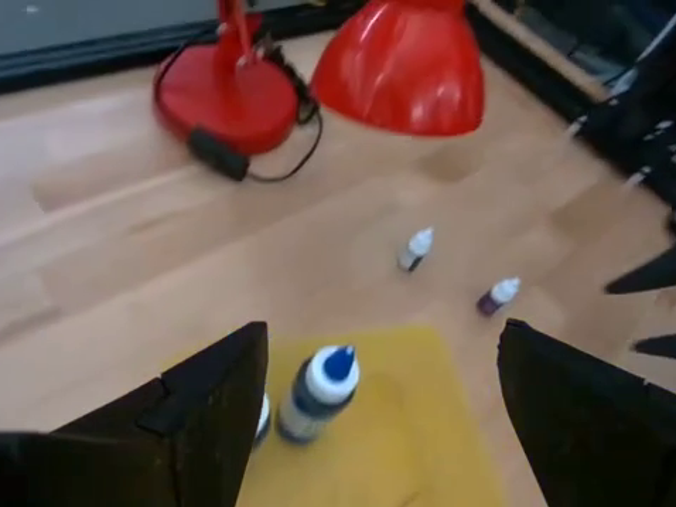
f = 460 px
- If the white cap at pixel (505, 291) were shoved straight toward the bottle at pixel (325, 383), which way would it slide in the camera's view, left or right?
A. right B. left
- B. left
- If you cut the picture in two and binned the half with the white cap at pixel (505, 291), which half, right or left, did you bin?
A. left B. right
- B. right
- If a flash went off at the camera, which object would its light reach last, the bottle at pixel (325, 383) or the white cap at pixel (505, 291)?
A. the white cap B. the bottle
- A. the white cap
